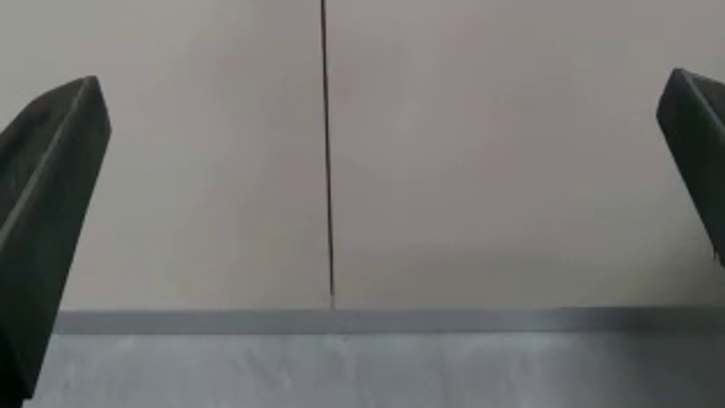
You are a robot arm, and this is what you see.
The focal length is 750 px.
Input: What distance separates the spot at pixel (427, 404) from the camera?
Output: 86.9 centimeters
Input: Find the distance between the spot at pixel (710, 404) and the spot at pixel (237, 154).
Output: 59.7 centimeters
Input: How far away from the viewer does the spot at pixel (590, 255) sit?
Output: 76.0 centimeters
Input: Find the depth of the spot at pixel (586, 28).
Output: 56.8 centimeters
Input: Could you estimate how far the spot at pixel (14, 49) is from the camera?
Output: 56.7 centimeters
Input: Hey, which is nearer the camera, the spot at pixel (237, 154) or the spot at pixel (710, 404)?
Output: the spot at pixel (237, 154)
